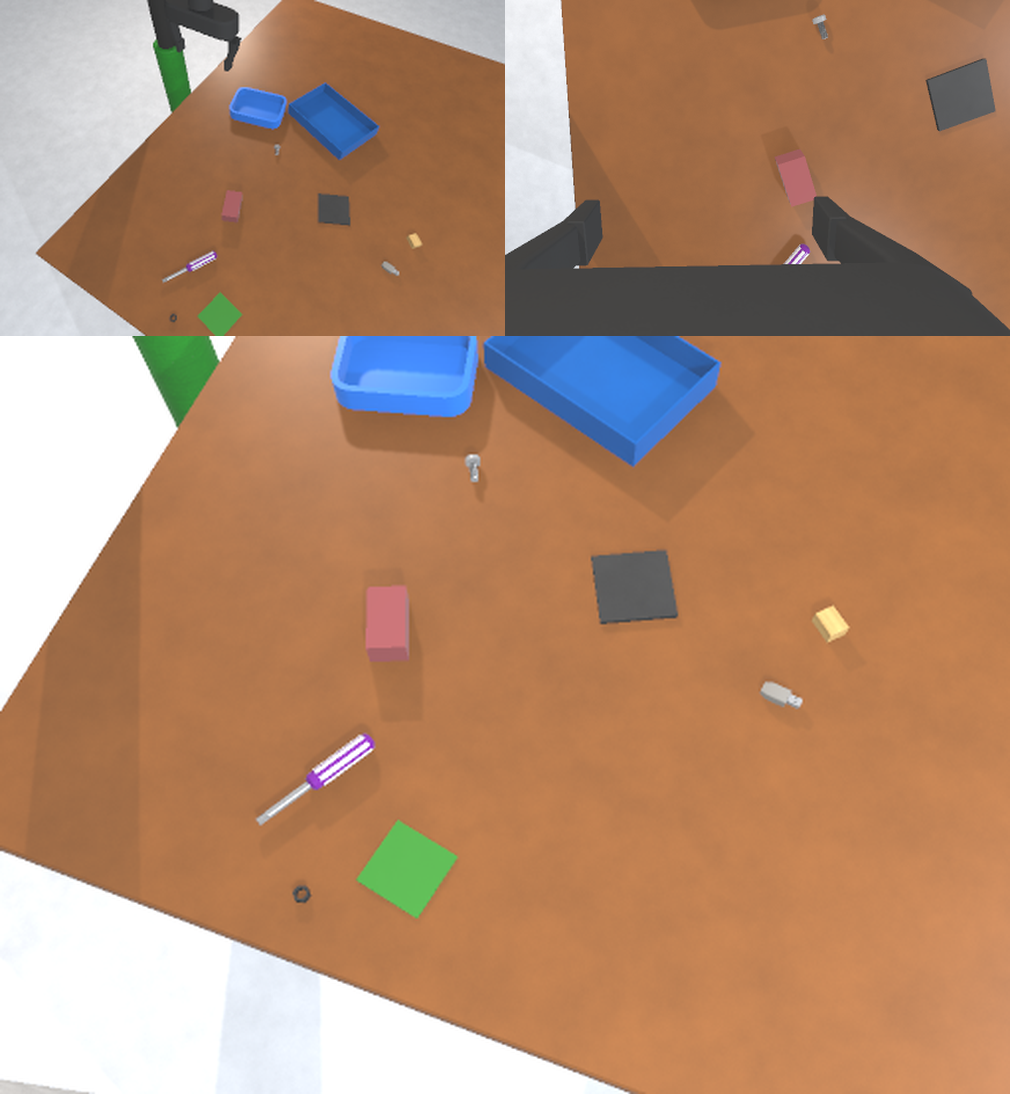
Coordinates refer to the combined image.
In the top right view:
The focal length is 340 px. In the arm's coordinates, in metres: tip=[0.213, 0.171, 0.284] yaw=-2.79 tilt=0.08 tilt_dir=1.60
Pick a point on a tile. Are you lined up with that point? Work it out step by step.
Tile: pixel (961, 94)
Where the gripper would land: (711, 91)
Offset right in the image ≈ 0.317 m
Offset up in the image ≈ -0.006 m
Image right, in the arm's axes = (cos(yaw), sin(yaw)) = (cos(-2.79), sin(-2.79)) = (-0.939, -0.344)
Image up, in the arm's axes = (-sin(yaw), cos(yaw)) = (0.344, -0.939)
Move = offset right * image right + offset up * image up = 0.317 * (-0.939, -0.344) + (-0.006) * (0.344, -0.939) = (-0.300, -0.103) m
New position = tip + move = (0.213, 0.171) + (-0.300, -0.103) = (-0.087, 0.068) m
Distance to move = sqrt((-0.300)^2 + (-0.103)^2) = 0.317 m
Lined up (within 0.02 m)? 0.317 >= 0.02, so no
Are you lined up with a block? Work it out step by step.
Block: pixel (796, 177)
Where the gripper would land: (711, 91)
Offset right in the image ≈ 0.109 m
Offset up in the image ≈ -0.110 m
Image right, in the arm's axes = (cos(yaw), sin(yaw)) = (cos(-2.79), sin(-2.79)) = (-0.939, -0.344)
Image up, in the arm's axes = (-sin(yaw), cos(yaw)) = (0.344, -0.939)
Move = offset right * image right + offset up * image up = 0.109 * (-0.939, -0.344) + (-0.110) * (0.344, -0.939) = (-0.140, 0.066) m
New position = tip + move = (0.213, 0.171) + (-0.140, 0.066) = (0.073, 0.237) m
Distance to move = sqrt((-0.140)^2 + 0.066^2) = 0.155 m
Lined up (within 0.02 m)? 0.155 >= 0.02, so no
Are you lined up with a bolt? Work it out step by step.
Bolt: pixel (821, 26)
Where the gripper would land: (711, 91)
Offset right in the image ≈ 0.131 m
Offset up in the image ≈ 0.080 m
Image right, in the arm's axes = (cos(yaw), sin(yaw)) = (cos(-2.79), sin(-2.79)) = (-0.939, -0.344)
Image up, in the arm's axes = (-sin(yaw), cos(yaw)) = (0.344, -0.939)
Move = offset right * image right + offset up * image up = 0.131 * (-0.939, -0.344) + 0.080 * (0.344, -0.939) = (-0.095, -0.120) m
New position = tip + move = (0.213, 0.171) + (-0.095, -0.120) = (0.118, 0.051) m
Distance to move = sqrt((-0.095)^2 + (-0.120)^2) = 0.153 m
Lined up (within 0.02 m)? 0.153 >= 0.02, so no
